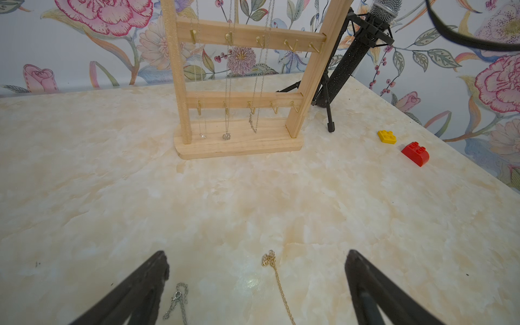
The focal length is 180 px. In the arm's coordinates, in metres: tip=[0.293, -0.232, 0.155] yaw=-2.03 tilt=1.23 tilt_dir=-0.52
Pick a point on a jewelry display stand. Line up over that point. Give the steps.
Jewelry display stand: pixel (239, 143)
Going straight down, the gripper lands at: (236, 304)
Gap right in the picture: about -0.013 m
Gap up in the picture: about 0.225 m
Picture right, in the arm's axes = (cos(yaw), sin(yaw)) = (cos(-2.03), sin(-2.03)) = (-0.443, -0.896)
Picture up, in the arm's axes = (-sin(yaw), cos(yaw)) = (0.896, -0.443)
Move = gap right * picture right + gap up * picture up = -0.013 * (-0.443, -0.896) + 0.225 * (0.896, -0.443) = (0.207, -0.088) m
Target = tip + move = (0.293, -0.232) + (0.207, -0.088) = (0.500, -0.320) m
Length of the move = sqrt(0.207^2 + (-0.088)^2) = 0.225 m
Lined up already (within 0.02 m)? 0.225 >= 0.02, so no
